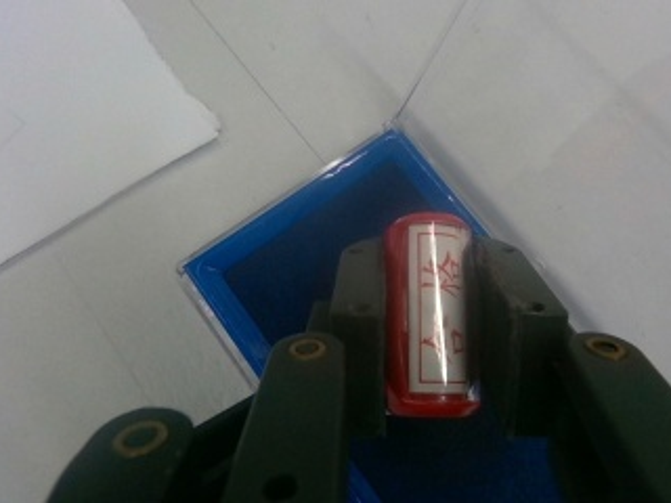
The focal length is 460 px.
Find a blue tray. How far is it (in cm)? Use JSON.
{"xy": [263, 273], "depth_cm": 13.8}
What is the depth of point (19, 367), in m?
0.140
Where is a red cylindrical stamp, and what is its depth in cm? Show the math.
Position in the image: (428, 235)
Opposite edges: (428, 214), (434, 415)
Span in pixels = √((434 − 428)² + (415 − 214)²) = 201 px
Real span ≈ 4.0 cm
Distance = focal length × real span / span in pixels = 460 × 4.0 / 201 = 9.2 cm
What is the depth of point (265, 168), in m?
0.164
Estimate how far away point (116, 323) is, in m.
0.146
